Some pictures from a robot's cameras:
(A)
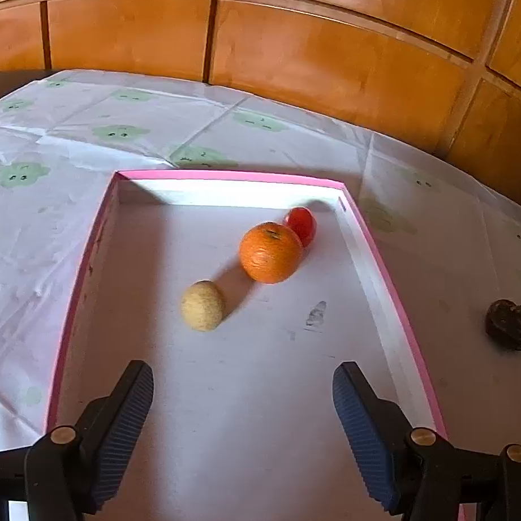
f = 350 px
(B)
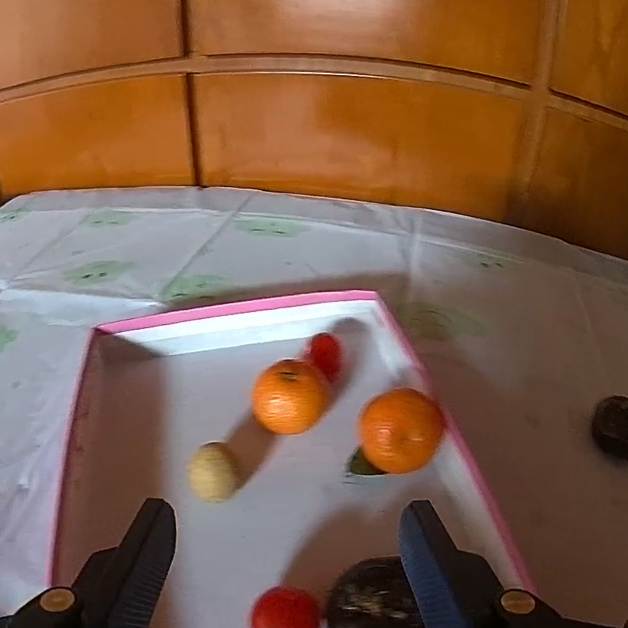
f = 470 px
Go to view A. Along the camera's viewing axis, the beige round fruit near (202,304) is 18.5 cm out.
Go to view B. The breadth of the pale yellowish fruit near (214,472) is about 2.4 cm.
